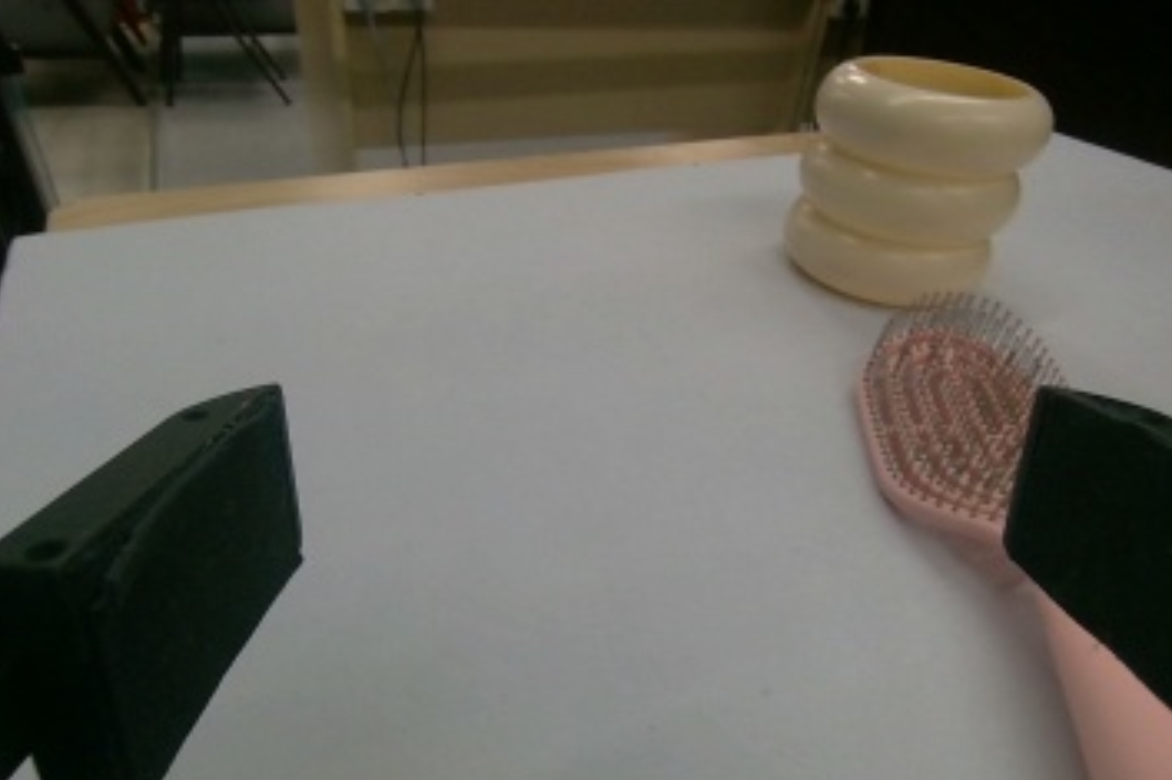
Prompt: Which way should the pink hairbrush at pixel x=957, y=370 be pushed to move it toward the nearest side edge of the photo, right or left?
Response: right

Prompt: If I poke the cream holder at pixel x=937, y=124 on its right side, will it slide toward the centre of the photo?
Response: yes

